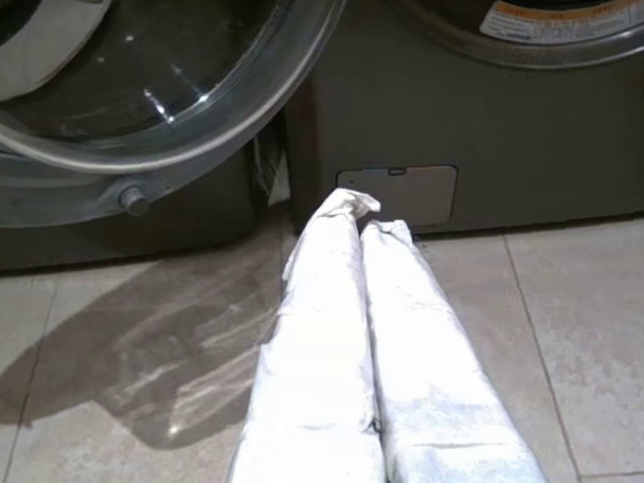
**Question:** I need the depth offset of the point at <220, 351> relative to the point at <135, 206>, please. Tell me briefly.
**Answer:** 28.2 cm farther.

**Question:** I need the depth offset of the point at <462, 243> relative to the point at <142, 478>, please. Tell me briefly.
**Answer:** 24.8 cm farther.

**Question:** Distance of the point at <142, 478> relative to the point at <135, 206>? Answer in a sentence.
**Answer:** I'd say 35.5 cm.

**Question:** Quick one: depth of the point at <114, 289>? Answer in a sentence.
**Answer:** It's 99.3 cm away.

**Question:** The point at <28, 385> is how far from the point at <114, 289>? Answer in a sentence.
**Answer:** I'd say 18.4 cm.

